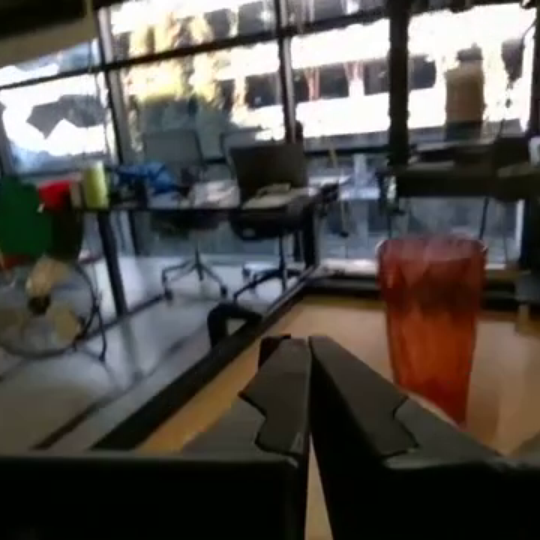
the red tumbler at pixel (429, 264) offset left or right of the gripper: right by 5.0 in
fingers to the red tumbler forward along the gripper's pointing direction: 10.8 in
